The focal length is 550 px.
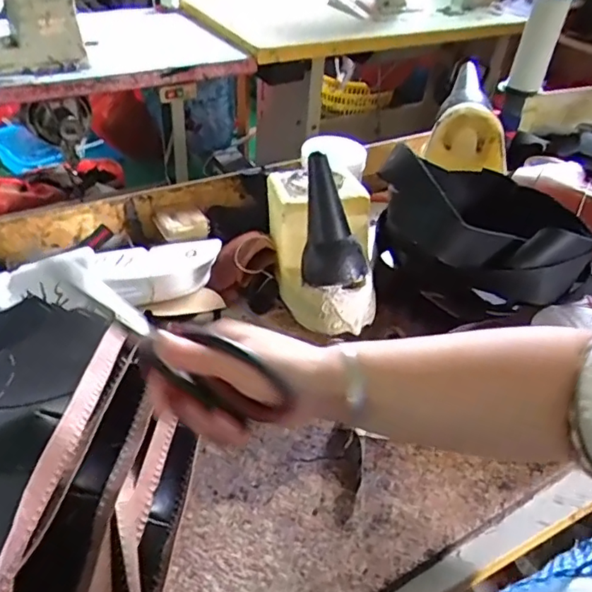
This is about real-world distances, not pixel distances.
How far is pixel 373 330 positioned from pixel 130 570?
34.6cm

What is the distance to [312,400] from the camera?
355mm

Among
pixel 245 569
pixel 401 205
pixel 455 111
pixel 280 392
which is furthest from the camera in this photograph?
pixel 455 111

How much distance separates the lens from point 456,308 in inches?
22.71

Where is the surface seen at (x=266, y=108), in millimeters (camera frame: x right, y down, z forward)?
(-111, -707, 2066)

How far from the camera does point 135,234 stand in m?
0.733

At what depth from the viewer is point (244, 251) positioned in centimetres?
66.2

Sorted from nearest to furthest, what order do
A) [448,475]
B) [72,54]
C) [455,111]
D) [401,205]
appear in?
1. [448,475]
2. [401,205]
3. [455,111]
4. [72,54]

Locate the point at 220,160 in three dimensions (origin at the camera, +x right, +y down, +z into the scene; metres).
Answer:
(-0.293, -0.522, 2.115)

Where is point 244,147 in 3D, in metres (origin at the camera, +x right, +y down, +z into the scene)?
(-0.227, -0.651, 2.399)

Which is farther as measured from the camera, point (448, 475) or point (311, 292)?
point (311, 292)

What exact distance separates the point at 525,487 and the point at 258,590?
0.242m

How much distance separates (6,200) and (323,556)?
76.56 inches

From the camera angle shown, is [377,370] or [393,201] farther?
[393,201]

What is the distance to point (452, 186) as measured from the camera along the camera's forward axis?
0.682 metres

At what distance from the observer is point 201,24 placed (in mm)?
1959

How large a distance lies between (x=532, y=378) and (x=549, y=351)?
0.082 feet

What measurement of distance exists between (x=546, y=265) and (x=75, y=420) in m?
0.429

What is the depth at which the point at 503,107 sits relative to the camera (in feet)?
2.890

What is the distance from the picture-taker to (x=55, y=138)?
1.661 metres

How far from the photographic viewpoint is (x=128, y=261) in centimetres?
65.4

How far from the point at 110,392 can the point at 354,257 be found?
276mm

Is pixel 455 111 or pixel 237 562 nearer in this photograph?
pixel 237 562
